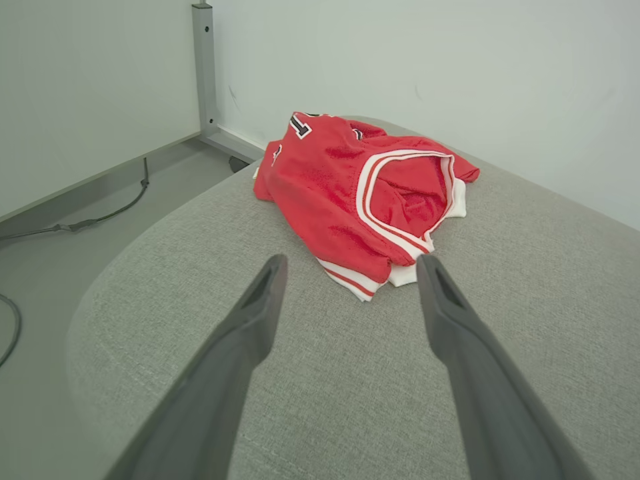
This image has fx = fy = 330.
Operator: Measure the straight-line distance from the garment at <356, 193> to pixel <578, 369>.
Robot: Around 21.8 cm.
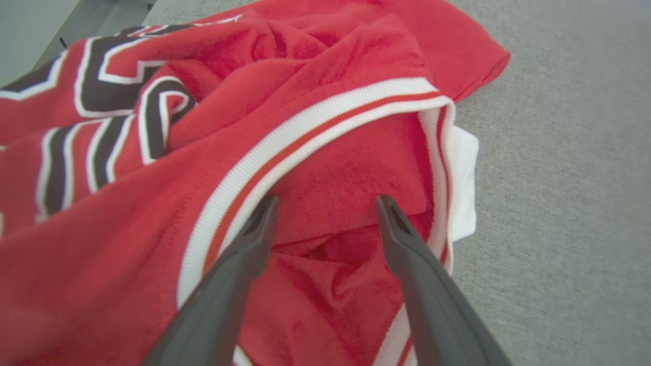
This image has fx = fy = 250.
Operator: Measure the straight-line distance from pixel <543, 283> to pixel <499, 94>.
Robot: Around 9.5 cm.
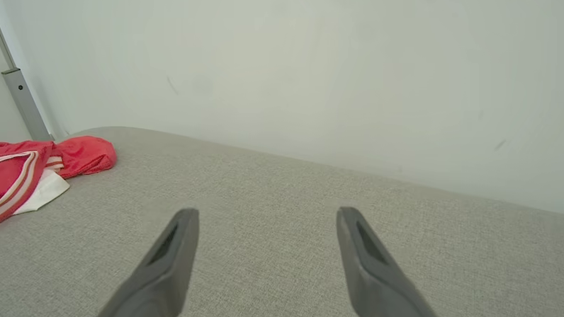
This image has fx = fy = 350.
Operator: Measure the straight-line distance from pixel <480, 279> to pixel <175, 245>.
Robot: Around 23.6 cm.
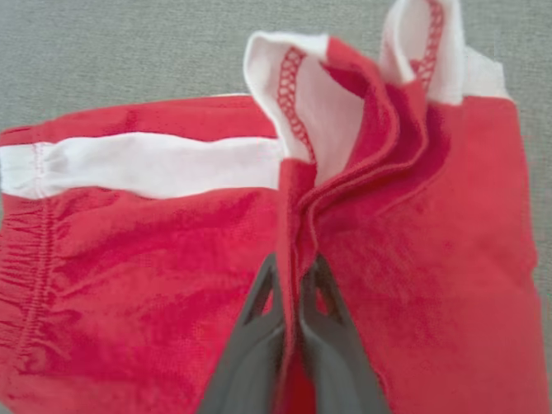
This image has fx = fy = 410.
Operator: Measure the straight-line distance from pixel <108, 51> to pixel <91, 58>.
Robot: Around 1.1 cm.
